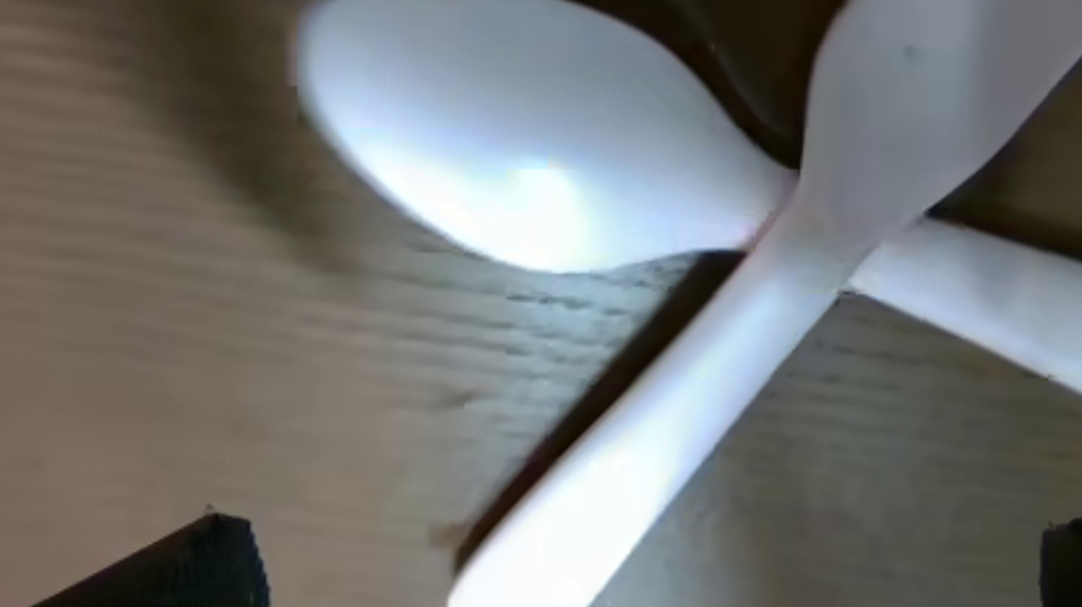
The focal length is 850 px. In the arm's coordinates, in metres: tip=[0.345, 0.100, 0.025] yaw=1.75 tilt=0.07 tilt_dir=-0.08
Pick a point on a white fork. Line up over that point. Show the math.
White fork: at (971, 19)
Spot straight below the gripper: (635, 385)
Gap right in the picture ≈ 0.040 m
Gap up in the picture ≈ 0.052 m
Picture right, in the arm's axes = (cos(yaw), sin(yaw)) = (cos(1.75), sin(1.75)) = (-0.178, 0.984)
Picture up, in the arm's axes = (-sin(yaw), cos(yaw)) = (-0.984, -0.178)
Move = gap right × picture right + gap up × picture up = 0.040 × (-0.178, 0.984) + 0.052 × (-0.984, -0.178) = (-0.058, 0.030) m
New position = tip + move = (0.345, 0.100) + (-0.058, 0.030) = (0.287, 0.130) m
Length of the move = √((-0.058)² + 0.030²) = 0.065 m
Already lined up (within 0.02 m)? 0.065 ≥ 0.02, so no
